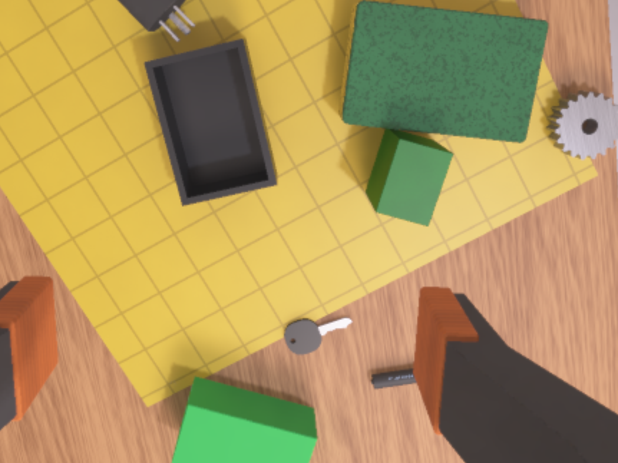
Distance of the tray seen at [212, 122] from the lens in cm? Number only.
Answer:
43.7
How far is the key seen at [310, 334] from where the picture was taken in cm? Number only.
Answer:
48.3
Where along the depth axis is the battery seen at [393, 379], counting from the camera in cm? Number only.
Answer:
48.9
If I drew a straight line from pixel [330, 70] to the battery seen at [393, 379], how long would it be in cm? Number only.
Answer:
22.0
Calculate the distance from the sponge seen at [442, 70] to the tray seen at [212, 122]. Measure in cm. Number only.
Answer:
14.8
